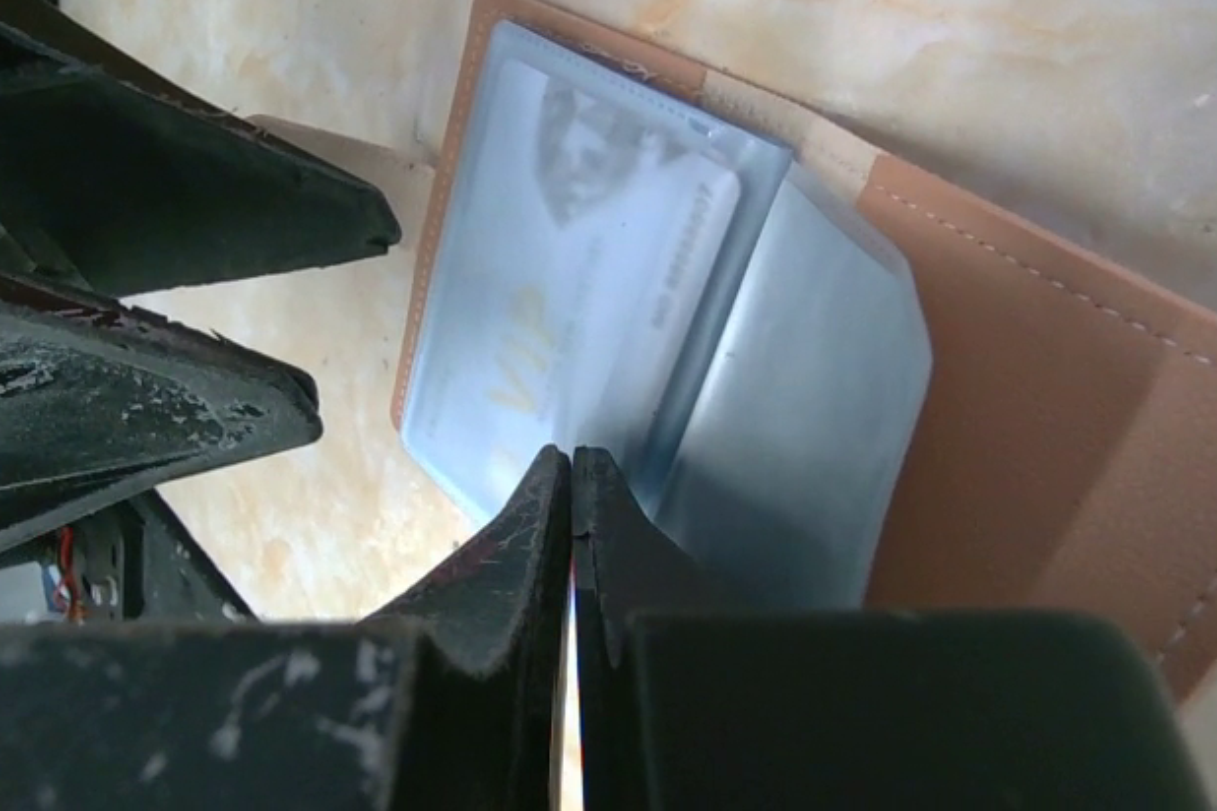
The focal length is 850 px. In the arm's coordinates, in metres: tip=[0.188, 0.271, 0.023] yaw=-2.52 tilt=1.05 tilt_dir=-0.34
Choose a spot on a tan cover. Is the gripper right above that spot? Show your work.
Tan cover: at (1143, 451)
Where the gripper would land: (619, 452)
Gap right in the image ≈ 0.084 m
Gap up in the image ≈ 0.012 m
Image right, in the arm's axes = (cos(yaw), sin(yaw)) = (cos(-2.52), sin(-2.52)) = (-0.813, -0.582)
Image up, in the arm's axes = (-sin(yaw), cos(yaw)) = (0.582, -0.813)
Move = gap right * image right + gap up * image up = 0.084 * (-0.813, -0.582) + 0.012 * (0.582, -0.813) = (-0.061, -0.059) m
Target = tip + move = (0.188, 0.271) + (-0.061, -0.059) = (0.127, 0.212) m
Distance to move = sqrt((-0.061)^2 + (-0.059)^2) = 0.085 m
Lined up (within 0.02 m)? 0.085 >= 0.02, so no
